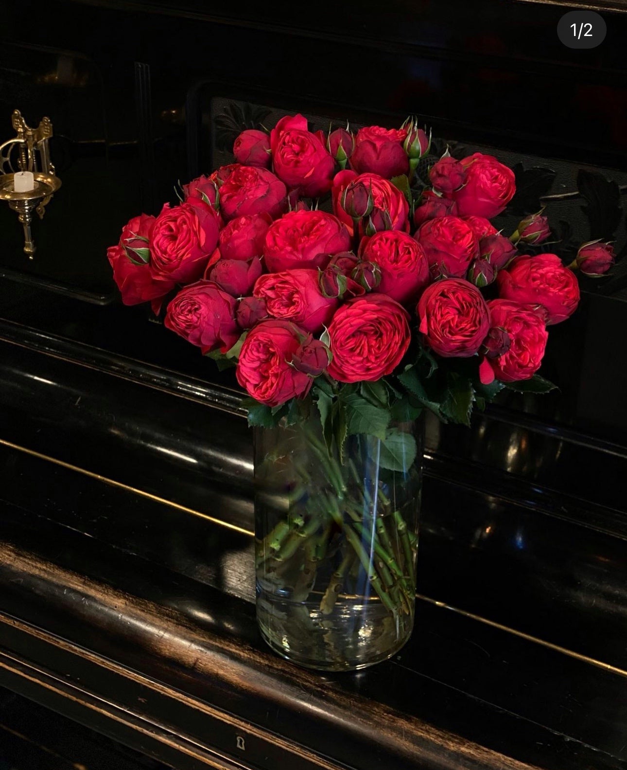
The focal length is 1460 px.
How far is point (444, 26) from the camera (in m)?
1.47
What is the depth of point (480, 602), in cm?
165.8
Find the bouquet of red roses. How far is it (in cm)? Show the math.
Location: (351, 346)
Opposite edges: (339, 665), (358, 130)
Apparent size = sqrt((358 - 339)^2 + (665 - 130)^2) = 535 px
True size: about 49.1 cm
Depth = focal length * true size / apparent size = 1460 * 49.1 / 535 = 134.0 cm
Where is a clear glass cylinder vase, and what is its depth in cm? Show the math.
Location: (335, 544)
Opposite edges: (317, 417), (333, 668)
Apparent size = sqrt((333 - 317)^2 + (668 - 417)^2) = 252 px
True size: about 26.2 cm
Depth = focal length * true size / apparent size = 1460 * 26.2 / 252 = 151.8 cm
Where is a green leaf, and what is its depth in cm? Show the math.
Location: (340, 428)
Opposite edges: (338, 400), (342, 464)
Apparent size = sqrt((342 - 338)^2 + (464 - 400)^2) = 64 px
True size: about 6.0 cm
Depth = focal length * true size / apparent size = 1460 * 6.0 / 64 = 136.9 cm
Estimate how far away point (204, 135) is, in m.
1.73
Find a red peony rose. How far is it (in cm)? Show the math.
Location: (136, 263)
Opposite edges: (130, 219), (142, 301)
Apparent size = sqrt((142 - 130)^2 + (301 - 219)^2) = 83 px
True size: about 7.7 cm
Depth = focal length * true size / apparent size = 1460 * 7.7 / 83 = 135.4 cm
